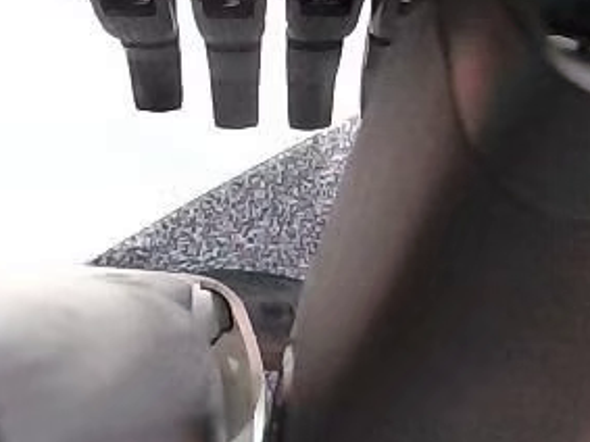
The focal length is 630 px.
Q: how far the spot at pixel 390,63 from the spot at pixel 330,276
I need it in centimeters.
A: 3 centimeters
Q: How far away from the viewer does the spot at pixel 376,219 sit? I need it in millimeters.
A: 77 millimeters
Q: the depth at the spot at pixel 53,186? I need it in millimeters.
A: 468 millimeters
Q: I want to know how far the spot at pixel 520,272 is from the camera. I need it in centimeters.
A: 7 centimeters
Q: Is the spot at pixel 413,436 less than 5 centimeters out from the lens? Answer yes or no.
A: No
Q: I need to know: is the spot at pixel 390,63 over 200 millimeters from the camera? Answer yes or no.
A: No
